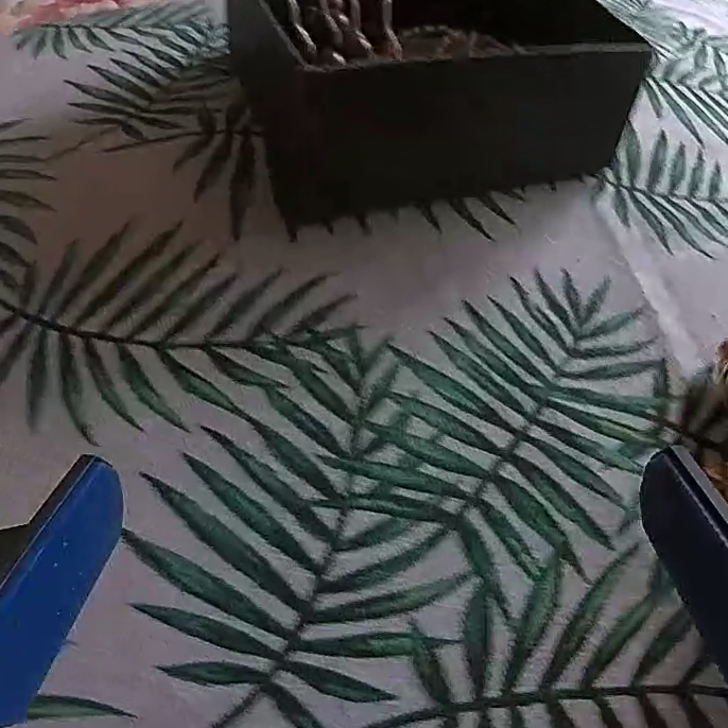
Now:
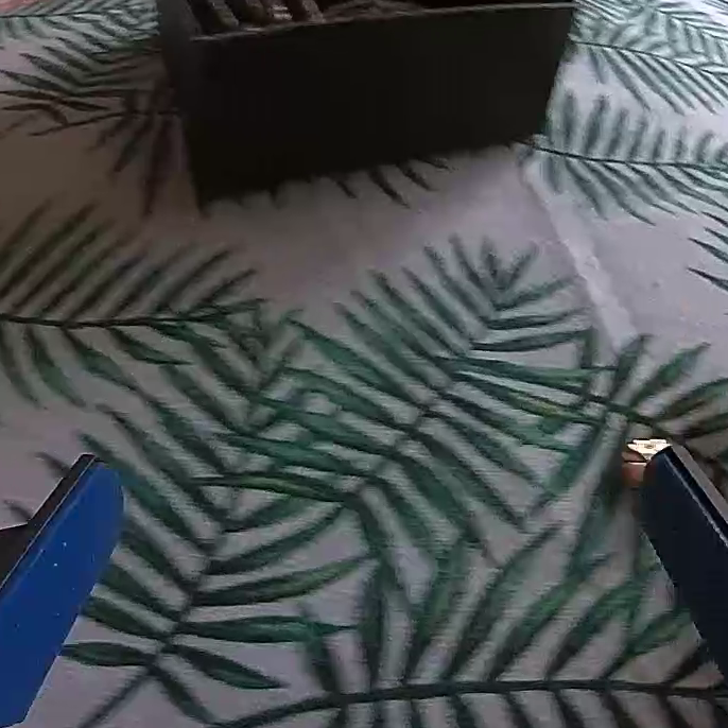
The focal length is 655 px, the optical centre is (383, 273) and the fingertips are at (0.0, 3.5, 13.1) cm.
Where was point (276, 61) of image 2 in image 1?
[373, 92]
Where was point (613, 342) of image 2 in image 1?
[684, 372]
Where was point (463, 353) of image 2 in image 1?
[550, 381]
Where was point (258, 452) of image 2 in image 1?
[363, 475]
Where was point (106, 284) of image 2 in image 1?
[199, 306]
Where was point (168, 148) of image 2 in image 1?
[250, 169]
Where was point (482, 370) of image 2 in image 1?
[568, 397]
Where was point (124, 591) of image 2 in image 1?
[234, 611]
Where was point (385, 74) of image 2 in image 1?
[475, 109]
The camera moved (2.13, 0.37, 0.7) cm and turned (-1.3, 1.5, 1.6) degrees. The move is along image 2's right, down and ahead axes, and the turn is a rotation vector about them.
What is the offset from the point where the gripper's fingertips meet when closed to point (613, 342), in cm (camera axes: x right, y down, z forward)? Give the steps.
Match in image 1: (684, 372)
Lens distortion: too large to triangulate
Estimated depth ≈ 17.7 cm
Right of the camera ≈ 6.6 cm
Down from the camera ≈ 1.9 cm
Offset = (right, down, depth) - fingertips = (6.6, 1.9, 17.7) - (0.0, 3.5, 13.1) = (6.6, -1.6, 4.6) cm
Between the fingers? no
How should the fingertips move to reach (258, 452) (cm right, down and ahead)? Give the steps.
Match in image 1: (363, 475)
Lens distortion: small
Without the rotation = (363, 475) rotated by (1.3, -1.5, -1.6) degrees = (351, 460)
Disparity in x = 351 - 258 = 93 px
Pixels from centre = 351 - 383 = -32 px
Depth = (focal length * move right - pixels from centre * move ahead) / disparity = (655 * 2.13 - (-32) * 0.7) / 93 = (1395.15 - (-22.4)) / 93 = 1417.55 / 93 = 15.2 cm
Right of the camera ≈ -3.0 cm
Down from the camera ≈ 4.4 cm
Offset = (right, down, depth) - fingertips = (-3.0, 4.4, 15.2) - (0.0, 3.5, 13.1) = (-3.0, 0.9, 2.1) cm
Between the fingers? no
